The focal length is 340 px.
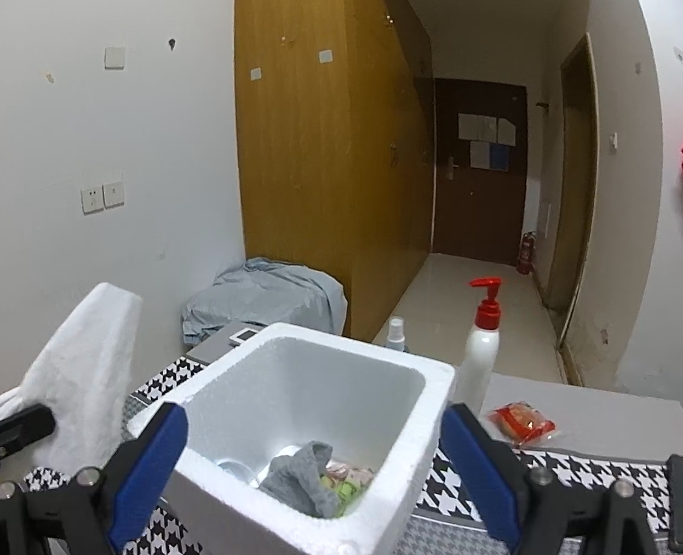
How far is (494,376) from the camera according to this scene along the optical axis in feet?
1.571

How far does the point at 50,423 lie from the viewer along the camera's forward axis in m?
0.110

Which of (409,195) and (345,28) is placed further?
(409,195)

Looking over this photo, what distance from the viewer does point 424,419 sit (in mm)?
189

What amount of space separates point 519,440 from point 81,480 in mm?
424

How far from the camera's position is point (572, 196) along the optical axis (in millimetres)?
2094

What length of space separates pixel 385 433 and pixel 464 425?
0.637 feet

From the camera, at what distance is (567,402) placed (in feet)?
1.324

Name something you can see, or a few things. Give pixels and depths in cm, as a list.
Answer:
- small spray bottle (396, 335): 39.3 cm
- foam box (357, 554): 10.6 cm
- red packet (524, 422): 35.1 cm
- red-pump white bottle (480, 345): 32.3 cm
- grey cloth (302, 480): 23.5 cm

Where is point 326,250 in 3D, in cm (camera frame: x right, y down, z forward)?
(-6.9, -12.5, 152.8)

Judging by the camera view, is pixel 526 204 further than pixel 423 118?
Yes

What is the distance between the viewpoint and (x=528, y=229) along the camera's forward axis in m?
3.292

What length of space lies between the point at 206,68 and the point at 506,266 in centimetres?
344.9

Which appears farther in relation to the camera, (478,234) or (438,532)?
(478,234)

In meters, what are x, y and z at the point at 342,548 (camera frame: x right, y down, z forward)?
(0.003, 0.114, 0.109)

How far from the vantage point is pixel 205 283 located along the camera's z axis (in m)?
1.460

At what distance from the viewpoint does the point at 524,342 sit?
78.40 inches

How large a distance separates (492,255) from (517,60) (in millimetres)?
2288
